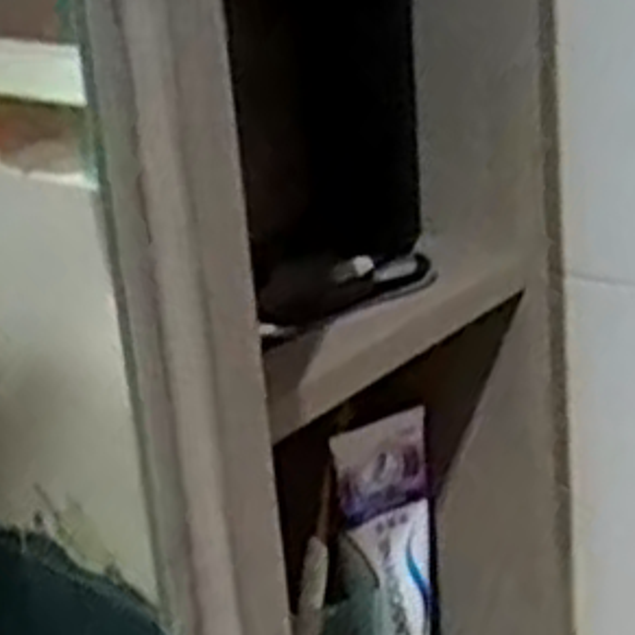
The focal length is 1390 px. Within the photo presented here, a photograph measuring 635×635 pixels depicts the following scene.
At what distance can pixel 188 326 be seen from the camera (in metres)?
0.433

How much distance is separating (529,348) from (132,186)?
298mm

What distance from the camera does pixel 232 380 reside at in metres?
0.451

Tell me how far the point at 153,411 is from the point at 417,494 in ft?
0.883

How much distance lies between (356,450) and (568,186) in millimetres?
170

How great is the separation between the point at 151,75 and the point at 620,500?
41.2 centimetres

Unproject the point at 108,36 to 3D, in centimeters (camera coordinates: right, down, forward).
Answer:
(-5.9, -8.0, 38.6)

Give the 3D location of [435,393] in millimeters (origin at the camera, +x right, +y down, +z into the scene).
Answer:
(55, 36, 666)

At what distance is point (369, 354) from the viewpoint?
1.961 feet

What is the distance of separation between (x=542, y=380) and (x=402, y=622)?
0.453 feet

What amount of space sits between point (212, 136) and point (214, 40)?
30 mm

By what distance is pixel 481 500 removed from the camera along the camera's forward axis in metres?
0.687

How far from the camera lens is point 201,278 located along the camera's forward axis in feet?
1.417

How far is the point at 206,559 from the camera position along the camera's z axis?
18.17 inches

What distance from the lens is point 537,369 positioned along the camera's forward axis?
2.168ft

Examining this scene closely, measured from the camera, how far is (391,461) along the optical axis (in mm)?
669

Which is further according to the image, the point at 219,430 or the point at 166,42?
the point at 219,430

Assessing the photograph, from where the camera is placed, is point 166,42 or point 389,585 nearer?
point 166,42

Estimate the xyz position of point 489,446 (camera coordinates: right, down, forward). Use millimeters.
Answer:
(82, 61, 677)

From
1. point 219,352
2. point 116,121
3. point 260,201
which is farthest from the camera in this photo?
point 260,201

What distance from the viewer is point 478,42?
0.592m

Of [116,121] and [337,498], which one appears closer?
[116,121]

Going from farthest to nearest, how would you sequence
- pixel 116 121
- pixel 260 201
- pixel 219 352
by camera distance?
pixel 260 201
pixel 219 352
pixel 116 121
